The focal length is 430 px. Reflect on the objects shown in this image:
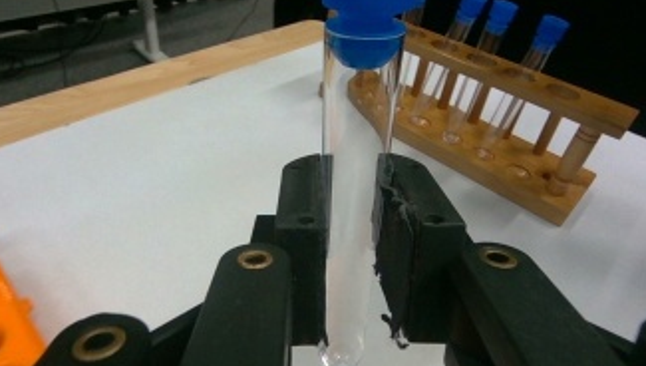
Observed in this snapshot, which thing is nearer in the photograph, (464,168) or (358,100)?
(358,100)

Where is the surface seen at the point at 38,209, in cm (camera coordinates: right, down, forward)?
(-18.6, 1.7, 27.5)

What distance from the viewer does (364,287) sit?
0.310ft

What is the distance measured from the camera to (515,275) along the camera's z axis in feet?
0.23

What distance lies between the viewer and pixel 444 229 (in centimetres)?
7.5

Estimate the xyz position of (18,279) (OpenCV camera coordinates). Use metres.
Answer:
(-0.170, 0.054, 0.236)

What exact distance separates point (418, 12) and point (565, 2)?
0.64 metres

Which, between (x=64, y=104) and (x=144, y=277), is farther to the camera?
(x=64, y=104)

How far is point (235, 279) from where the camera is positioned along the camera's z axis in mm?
67

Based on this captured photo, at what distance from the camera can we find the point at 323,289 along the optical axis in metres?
0.08

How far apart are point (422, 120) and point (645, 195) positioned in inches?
7.41

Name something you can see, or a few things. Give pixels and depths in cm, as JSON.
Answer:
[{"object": "blue-capped tube", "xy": [352, 185], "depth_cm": 7.8}]

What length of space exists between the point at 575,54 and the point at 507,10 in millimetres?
659

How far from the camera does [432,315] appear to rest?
0.08 meters

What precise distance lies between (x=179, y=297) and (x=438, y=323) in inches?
7.47

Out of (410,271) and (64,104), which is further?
(64,104)

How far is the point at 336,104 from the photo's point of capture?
6.8 centimetres

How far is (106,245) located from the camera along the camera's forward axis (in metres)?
0.26
